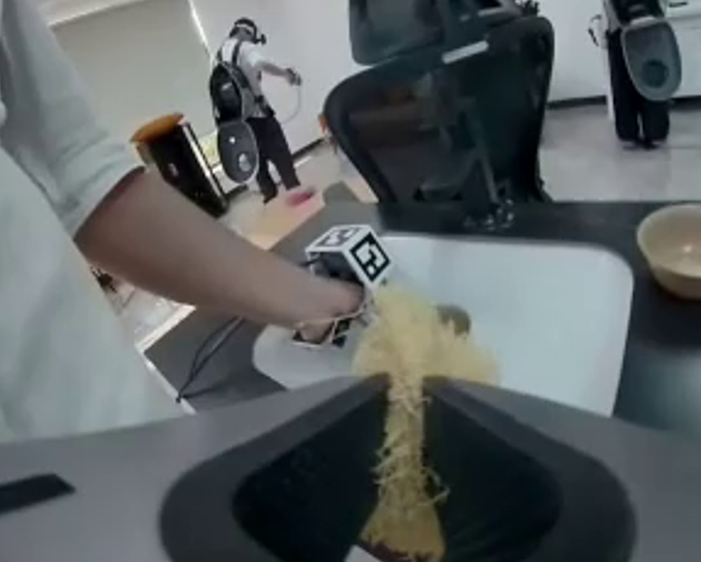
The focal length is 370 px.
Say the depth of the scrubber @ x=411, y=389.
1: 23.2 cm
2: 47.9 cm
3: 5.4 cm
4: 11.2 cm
4
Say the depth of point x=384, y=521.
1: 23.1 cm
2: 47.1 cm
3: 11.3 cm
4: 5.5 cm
3
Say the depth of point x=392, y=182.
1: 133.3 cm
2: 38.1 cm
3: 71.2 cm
3
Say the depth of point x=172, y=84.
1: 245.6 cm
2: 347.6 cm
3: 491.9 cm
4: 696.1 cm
2
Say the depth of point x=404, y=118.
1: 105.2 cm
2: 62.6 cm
2
